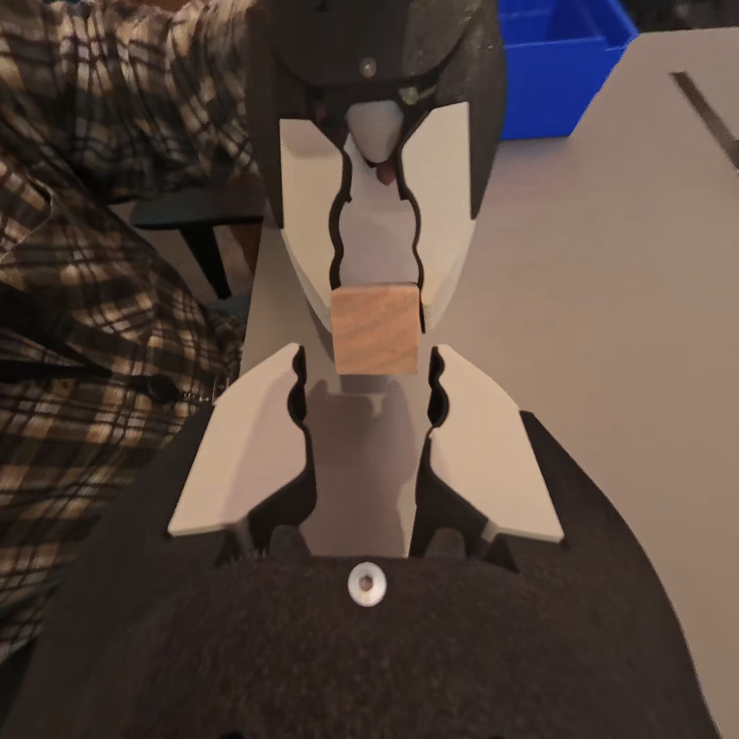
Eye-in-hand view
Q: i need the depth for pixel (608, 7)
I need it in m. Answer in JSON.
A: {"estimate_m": 0.351}
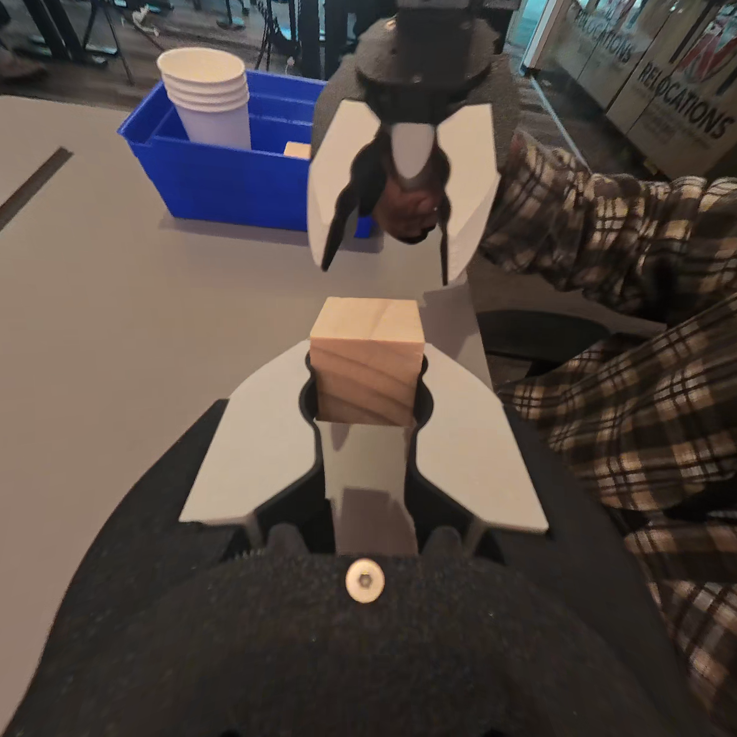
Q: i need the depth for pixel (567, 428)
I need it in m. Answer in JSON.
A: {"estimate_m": 0.384}
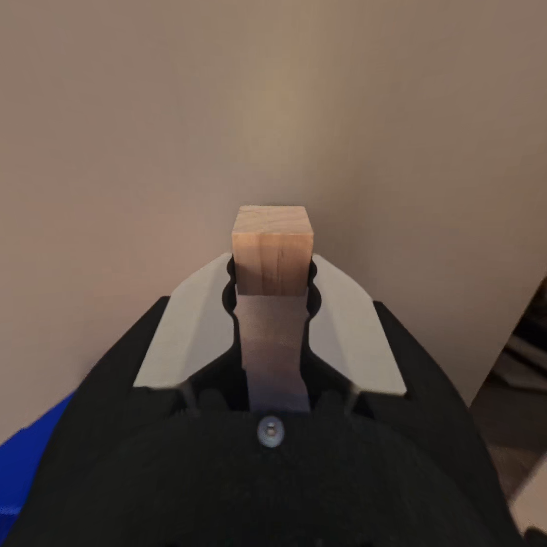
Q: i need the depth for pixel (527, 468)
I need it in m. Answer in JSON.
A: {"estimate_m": 1.311}
